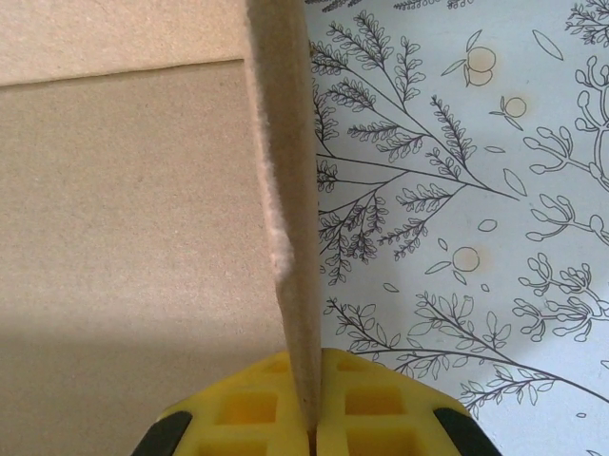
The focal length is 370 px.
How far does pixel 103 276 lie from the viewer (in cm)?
12.4

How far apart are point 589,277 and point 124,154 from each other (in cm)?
16.1

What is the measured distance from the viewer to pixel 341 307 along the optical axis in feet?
0.445

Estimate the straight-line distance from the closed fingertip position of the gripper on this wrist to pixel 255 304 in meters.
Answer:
0.029

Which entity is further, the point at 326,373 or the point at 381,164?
the point at 381,164

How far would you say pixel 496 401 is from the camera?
0.422 ft

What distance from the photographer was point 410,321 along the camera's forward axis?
0.434 feet

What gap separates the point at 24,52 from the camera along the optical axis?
0.400 feet

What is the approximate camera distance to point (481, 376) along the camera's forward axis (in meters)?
0.129

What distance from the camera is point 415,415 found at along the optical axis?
0.200 feet

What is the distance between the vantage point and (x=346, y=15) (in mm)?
134

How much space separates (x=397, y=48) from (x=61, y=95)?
0.388ft

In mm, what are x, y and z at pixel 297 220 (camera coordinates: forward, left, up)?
(60, 2, 1)

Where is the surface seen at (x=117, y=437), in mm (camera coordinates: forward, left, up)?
(127, 65, -72)

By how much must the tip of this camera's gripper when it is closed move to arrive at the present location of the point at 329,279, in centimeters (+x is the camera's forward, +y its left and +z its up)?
(4.3, -0.7, 1.7)

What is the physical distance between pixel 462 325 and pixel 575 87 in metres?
0.089

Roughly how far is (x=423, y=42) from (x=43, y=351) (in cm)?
17.4

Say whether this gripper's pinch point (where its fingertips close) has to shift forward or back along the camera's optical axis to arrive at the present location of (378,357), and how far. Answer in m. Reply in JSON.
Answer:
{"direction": "forward", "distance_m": 0.041}

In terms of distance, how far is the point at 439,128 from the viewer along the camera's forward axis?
0.427 ft

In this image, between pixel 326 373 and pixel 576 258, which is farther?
pixel 576 258

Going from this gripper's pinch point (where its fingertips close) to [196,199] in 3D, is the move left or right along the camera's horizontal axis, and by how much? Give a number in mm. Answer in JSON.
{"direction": "left", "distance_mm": 36}

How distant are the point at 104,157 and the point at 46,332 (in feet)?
0.213

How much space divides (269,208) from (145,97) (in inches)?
3.44

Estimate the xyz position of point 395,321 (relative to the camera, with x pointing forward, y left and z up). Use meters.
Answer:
(0.133, -0.032, -0.034)
